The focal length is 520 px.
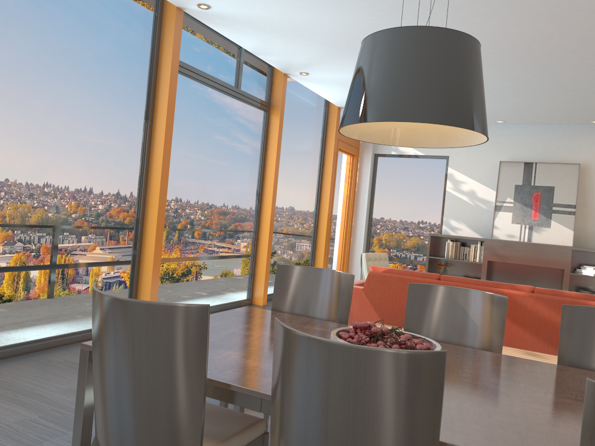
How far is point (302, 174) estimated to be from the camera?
8.13 m

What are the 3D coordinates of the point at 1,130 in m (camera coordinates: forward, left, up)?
(3.70, 2.12, 0.63)

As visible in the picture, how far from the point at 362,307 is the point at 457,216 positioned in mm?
4910

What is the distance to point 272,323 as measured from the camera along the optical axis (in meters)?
2.56

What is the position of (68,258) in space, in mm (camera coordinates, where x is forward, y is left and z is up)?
(4310, 1912, -337)

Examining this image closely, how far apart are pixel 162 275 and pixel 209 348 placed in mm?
3539

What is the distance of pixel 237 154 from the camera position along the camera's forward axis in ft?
21.2

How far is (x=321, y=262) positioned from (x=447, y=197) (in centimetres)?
261

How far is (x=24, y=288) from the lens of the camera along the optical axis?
396cm

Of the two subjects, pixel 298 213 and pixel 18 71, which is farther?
pixel 298 213

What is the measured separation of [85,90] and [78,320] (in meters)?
1.97

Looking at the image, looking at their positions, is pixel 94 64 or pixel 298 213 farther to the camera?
pixel 298 213

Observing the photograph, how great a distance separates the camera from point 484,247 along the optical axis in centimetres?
829

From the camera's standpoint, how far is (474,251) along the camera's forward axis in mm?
8400

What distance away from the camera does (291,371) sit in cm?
132

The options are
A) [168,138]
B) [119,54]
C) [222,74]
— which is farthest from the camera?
[222,74]

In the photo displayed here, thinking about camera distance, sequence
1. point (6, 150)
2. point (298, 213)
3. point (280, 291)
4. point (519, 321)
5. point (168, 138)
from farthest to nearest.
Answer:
point (298, 213)
point (168, 138)
point (519, 321)
point (6, 150)
point (280, 291)

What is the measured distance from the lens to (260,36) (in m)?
5.56

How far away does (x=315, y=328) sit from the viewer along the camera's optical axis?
2.52 meters

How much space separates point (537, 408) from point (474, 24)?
156 inches

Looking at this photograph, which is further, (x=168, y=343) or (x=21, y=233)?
(x=21, y=233)

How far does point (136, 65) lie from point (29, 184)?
61.3 inches

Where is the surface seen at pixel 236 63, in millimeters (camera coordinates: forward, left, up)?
(6245, 743, 1886)
